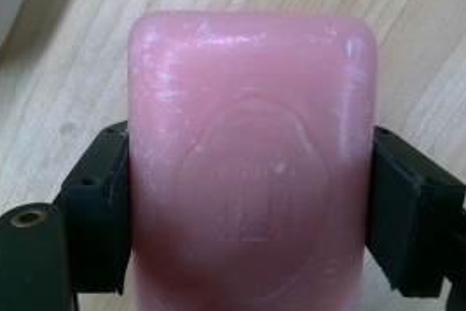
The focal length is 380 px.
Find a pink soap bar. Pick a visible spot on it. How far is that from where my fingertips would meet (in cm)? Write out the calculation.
Where the fingertips would meet: pixel (236, 168), depth: about 11.4 cm
Pink soap bar: pixel (253, 82), depth: about 6.6 cm
Ahead = object depth - fingertip depth = 6.6 - 11.4 = -4.8 cm
Right of the fingertips: about -0.1 cm
Down from the fingertips: about -1.8 cm
Straight-line distance = sqrt(ahead^2 + right^2 + down^2) = sqrt((-4.8)^2 + (-0.1)^2 + (-1.8)^2) = 5.1 cm
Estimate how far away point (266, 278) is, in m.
0.07
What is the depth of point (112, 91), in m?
0.12
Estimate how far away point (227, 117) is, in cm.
6.7
